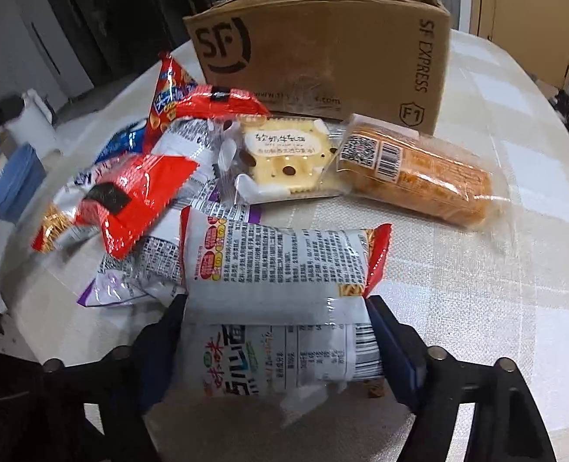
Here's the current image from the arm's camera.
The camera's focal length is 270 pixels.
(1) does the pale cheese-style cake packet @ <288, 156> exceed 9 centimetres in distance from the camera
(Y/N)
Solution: Y
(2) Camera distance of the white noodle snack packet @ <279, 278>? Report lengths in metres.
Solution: It's about 0.100 metres away.
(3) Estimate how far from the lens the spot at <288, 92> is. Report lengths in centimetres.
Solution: The camera is 20.8 centimetres from the spot at <288, 92>.
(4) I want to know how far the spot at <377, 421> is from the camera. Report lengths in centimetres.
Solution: Looks like 10.3 centimetres.
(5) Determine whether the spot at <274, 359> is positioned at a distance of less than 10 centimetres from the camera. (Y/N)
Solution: Y
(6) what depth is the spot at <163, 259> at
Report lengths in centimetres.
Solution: 13.1 centimetres, roughly.
